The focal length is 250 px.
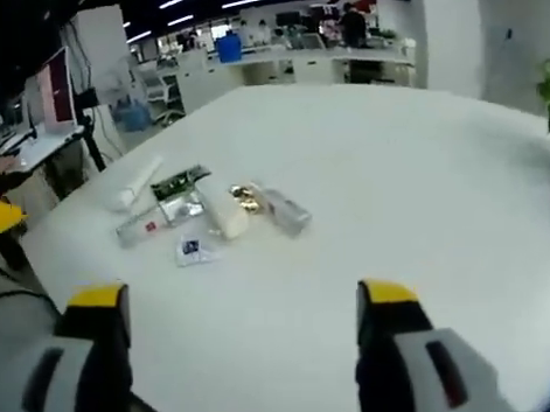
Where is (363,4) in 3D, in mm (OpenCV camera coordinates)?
(2127, -4199, 3678)

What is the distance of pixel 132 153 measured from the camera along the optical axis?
623mm

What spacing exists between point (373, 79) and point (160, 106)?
9.851ft

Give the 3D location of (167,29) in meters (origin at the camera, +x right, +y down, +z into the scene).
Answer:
(-2.286, -3.869, 3.975)

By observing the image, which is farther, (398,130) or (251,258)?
(398,130)

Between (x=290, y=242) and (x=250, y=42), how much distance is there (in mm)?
5322

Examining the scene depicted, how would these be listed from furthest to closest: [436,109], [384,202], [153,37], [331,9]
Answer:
[153,37] > [331,9] > [436,109] > [384,202]

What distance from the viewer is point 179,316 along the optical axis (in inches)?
9.30

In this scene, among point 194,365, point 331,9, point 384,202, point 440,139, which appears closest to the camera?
point 194,365

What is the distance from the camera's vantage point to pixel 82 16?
2.232m

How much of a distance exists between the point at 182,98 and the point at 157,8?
3.085m

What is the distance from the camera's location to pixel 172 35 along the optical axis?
3.954 meters

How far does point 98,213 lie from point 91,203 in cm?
6.0

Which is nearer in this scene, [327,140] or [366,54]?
[327,140]

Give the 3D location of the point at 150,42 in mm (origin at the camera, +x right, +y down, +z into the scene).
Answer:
(-2699, -3593, 4000)

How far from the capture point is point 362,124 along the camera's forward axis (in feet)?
1.905

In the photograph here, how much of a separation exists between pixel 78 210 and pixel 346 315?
542 millimetres

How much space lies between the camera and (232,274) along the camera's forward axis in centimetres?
28.1

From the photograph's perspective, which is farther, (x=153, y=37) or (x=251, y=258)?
(x=153, y=37)

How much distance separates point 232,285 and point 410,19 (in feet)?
19.228

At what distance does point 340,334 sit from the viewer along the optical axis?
0.208 metres

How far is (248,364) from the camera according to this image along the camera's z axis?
193 mm

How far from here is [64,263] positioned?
0.295 metres
